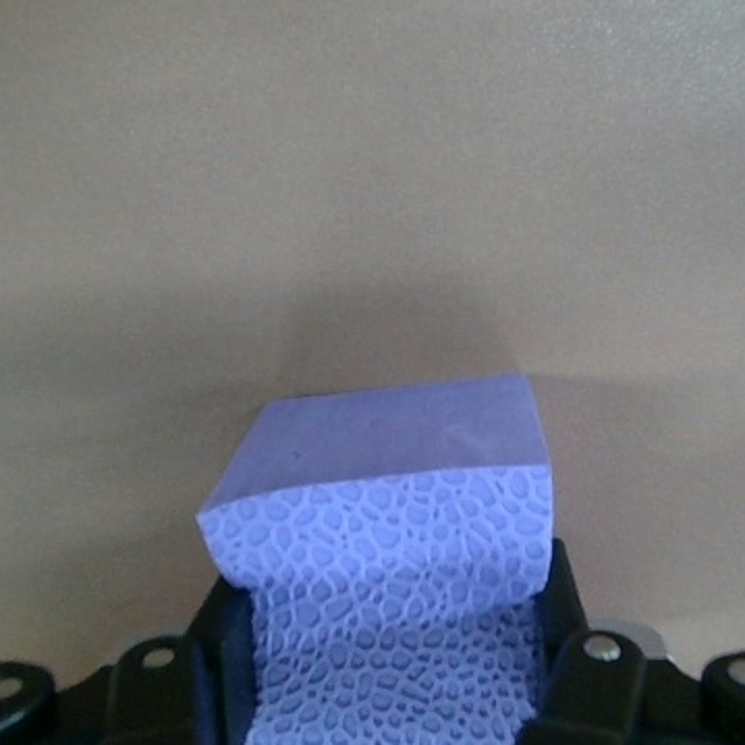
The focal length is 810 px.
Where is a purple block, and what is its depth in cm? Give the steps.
Position in the image: (395, 563)
Opposite edges: (257, 602), (545, 571)
Size in the image = √((545 − 257)² + (602 − 571)²) = 290 px
Actual size ≈ 4.9 cm
Depth = focal length × actual size / size in the image = 810 × 4.9 / 290 = 13.7 cm
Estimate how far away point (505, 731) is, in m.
0.13
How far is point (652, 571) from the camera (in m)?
0.20
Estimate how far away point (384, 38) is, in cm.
17.8
